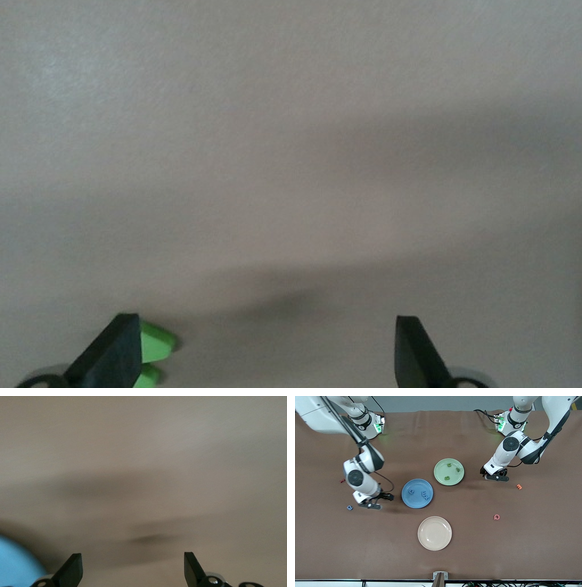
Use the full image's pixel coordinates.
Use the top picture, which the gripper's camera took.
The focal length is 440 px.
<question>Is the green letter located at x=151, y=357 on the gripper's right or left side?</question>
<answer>left</answer>
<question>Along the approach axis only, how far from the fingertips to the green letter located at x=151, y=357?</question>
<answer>1.6 in</answer>
